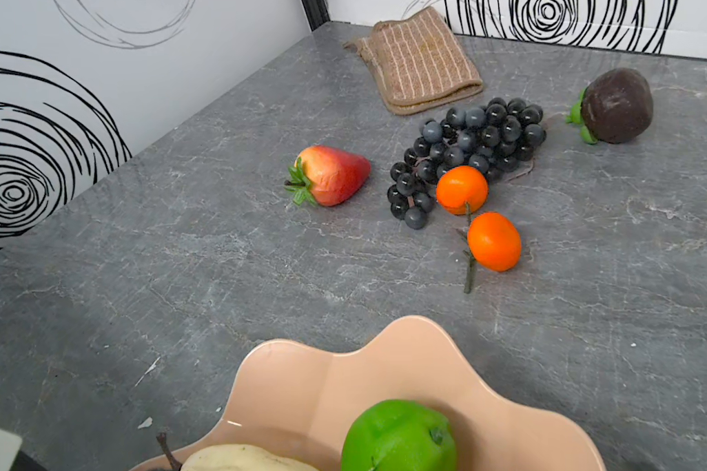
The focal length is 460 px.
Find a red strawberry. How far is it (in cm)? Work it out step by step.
Pixel: (326, 173)
Edge pixels: (290, 168), (359, 188)
Size in the image = √((359 - 290)² + (188 - 168)²) = 72 px
Physical size ≈ 6.7 cm
Distance = focal length × physical size / size in the image = 460 × 6.7 / 72 = 42.8 cm
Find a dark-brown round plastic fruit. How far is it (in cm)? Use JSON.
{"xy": [616, 98], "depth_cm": 39.3}
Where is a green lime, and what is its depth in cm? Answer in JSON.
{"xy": [400, 452], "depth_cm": 21.4}
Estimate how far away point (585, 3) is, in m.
0.581
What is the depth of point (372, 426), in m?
0.230
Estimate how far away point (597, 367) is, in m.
0.291
